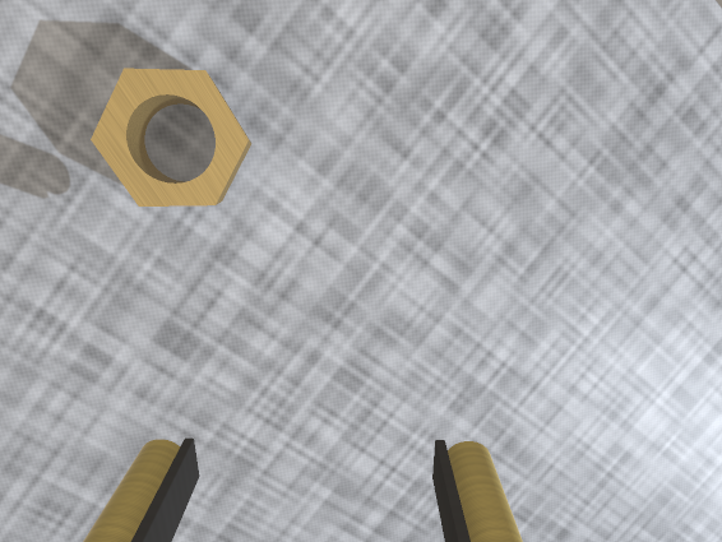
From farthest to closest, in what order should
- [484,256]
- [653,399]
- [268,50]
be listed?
[653,399], [484,256], [268,50]

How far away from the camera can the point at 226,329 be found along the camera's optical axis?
0.572ft

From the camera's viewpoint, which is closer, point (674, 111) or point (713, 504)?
point (674, 111)

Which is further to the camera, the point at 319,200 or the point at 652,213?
the point at 652,213

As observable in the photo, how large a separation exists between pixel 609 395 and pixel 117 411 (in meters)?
0.203

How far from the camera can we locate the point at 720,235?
20.4 centimetres

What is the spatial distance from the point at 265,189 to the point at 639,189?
147 millimetres

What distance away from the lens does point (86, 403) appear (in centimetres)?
17.1

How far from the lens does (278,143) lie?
16.4 cm

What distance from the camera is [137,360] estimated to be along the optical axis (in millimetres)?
171

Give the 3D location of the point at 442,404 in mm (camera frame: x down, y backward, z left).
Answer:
(56, -197, -34)

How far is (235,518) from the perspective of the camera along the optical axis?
19.1 centimetres

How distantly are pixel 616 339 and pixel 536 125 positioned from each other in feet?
0.322

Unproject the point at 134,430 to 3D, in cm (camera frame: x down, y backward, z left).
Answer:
(6.0, -17.6, 8.6)

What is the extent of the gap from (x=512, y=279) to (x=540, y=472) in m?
0.092

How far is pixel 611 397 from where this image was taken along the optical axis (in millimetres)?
211

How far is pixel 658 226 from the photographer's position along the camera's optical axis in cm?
19.7
